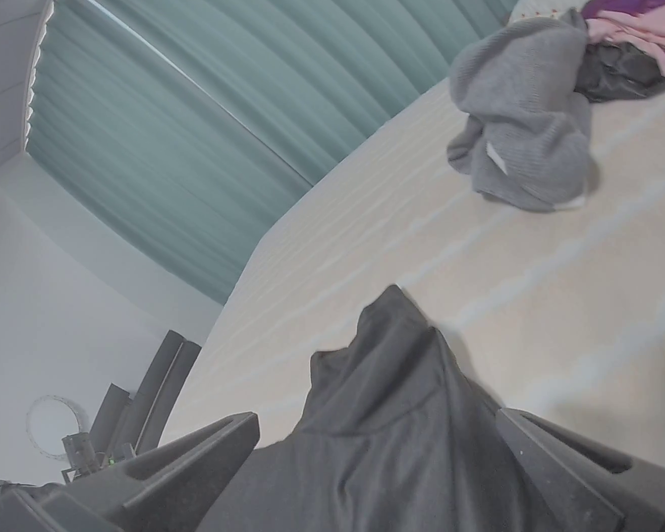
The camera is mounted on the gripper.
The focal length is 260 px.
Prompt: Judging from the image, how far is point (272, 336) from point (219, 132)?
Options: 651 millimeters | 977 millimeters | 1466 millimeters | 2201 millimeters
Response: 1466 millimeters

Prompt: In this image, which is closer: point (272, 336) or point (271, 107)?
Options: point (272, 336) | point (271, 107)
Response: point (272, 336)

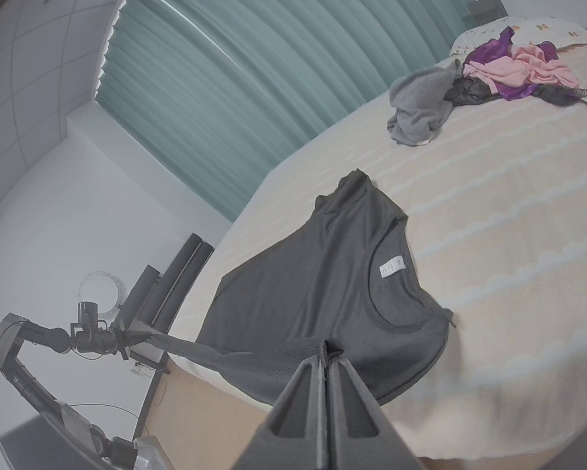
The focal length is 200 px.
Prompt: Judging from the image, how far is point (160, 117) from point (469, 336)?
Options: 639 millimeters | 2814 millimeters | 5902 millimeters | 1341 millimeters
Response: 2814 millimeters

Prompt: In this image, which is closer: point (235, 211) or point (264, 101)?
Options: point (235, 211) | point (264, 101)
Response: point (264, 101)

